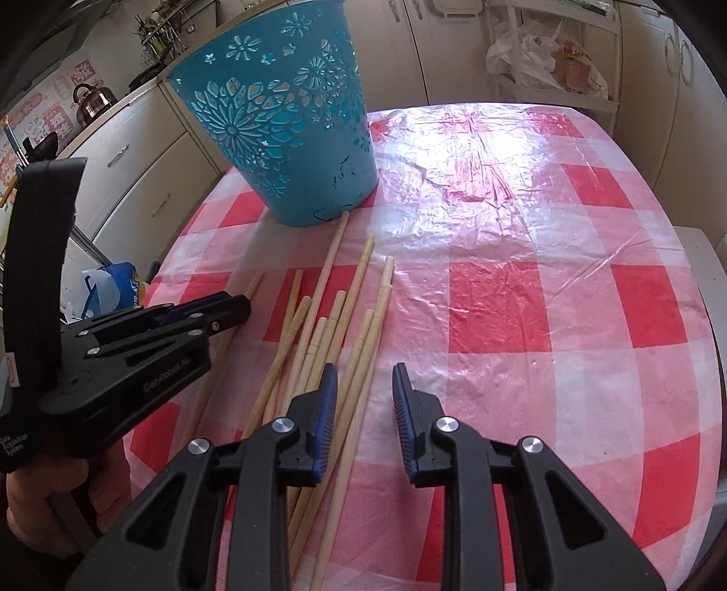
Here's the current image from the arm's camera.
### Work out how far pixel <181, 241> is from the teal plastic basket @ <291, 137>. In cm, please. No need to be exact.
My estimate is 21 centimetres.

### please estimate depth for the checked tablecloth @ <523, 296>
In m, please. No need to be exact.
The camera is 0.14 metres from the checked tablecloth @ <523, 296>.

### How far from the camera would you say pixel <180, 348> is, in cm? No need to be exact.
The depth is 9 centimetres.

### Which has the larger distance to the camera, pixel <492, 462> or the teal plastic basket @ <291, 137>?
That's the teal plastic basket @ <291, 137>.

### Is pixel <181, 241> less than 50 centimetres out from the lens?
Yes.

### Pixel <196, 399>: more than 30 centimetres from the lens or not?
No.

